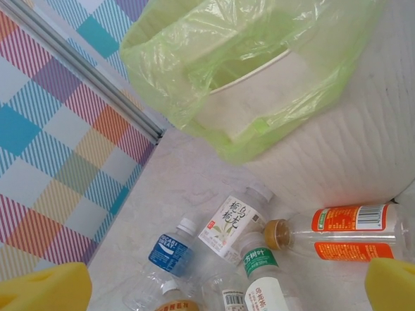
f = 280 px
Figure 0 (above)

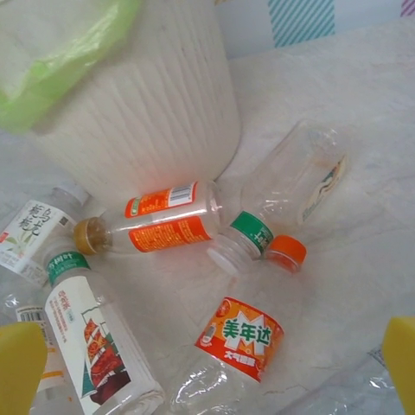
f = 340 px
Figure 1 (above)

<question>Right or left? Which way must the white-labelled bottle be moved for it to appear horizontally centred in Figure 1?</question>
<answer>Right</answer>
